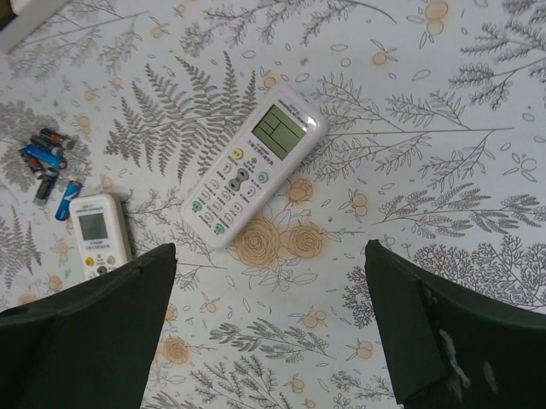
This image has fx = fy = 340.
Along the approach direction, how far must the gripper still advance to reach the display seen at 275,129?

It's 11.0 cm.

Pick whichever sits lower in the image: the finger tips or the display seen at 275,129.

In the image, the finger tips appear lower than the display seen at 275,129.

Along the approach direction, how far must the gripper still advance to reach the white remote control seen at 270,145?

It's 10.3 cm.

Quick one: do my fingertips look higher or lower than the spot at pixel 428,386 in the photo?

The fingertips are higher in the photo.

